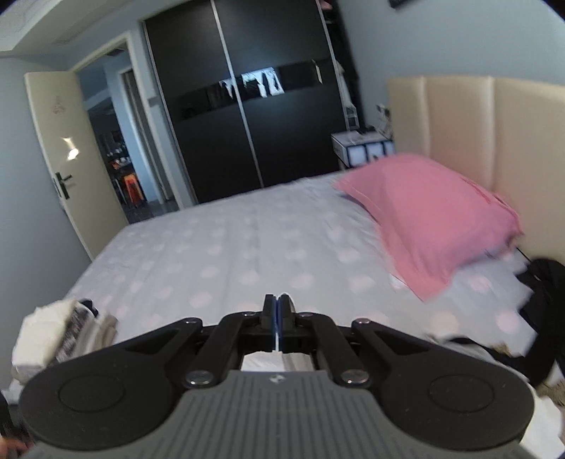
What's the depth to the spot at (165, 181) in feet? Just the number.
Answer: 12.3
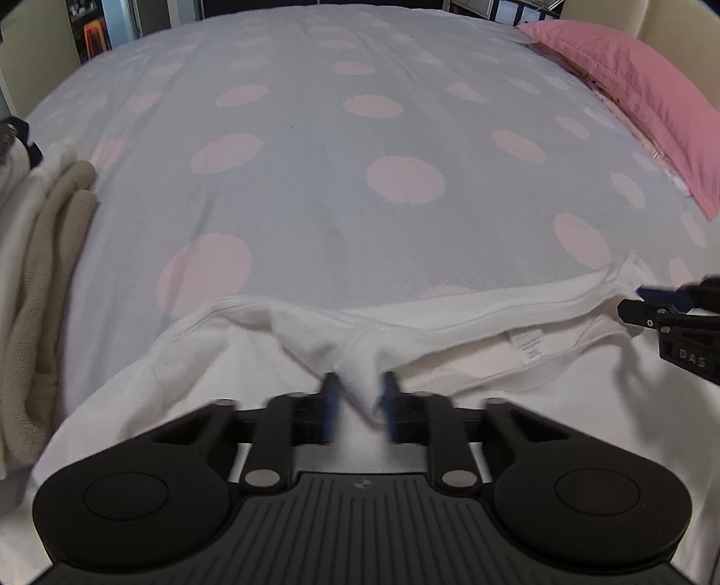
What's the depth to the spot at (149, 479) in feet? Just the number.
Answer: 0.2
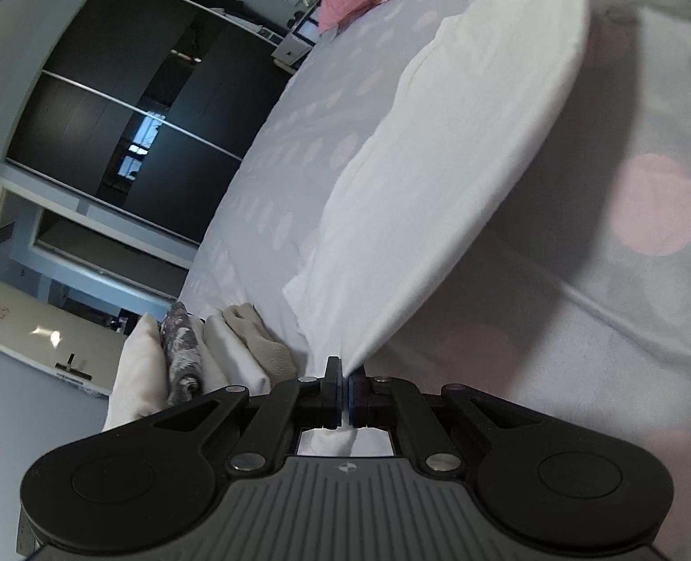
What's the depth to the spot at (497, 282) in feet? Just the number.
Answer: 0.7
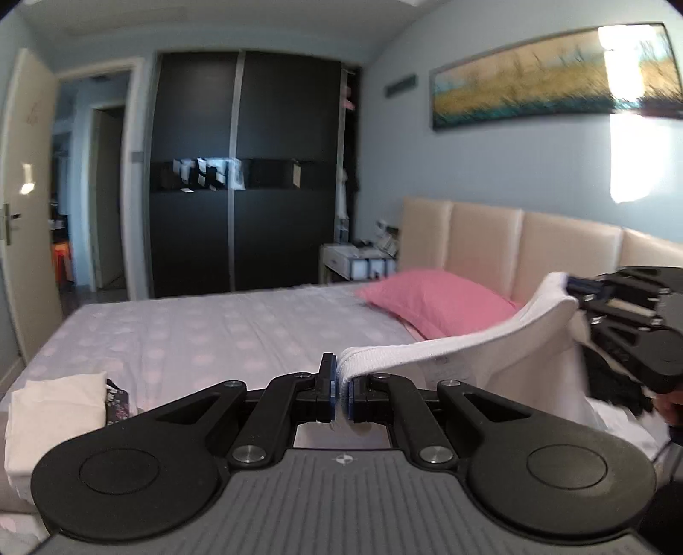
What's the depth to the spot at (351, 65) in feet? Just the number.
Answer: 7.4
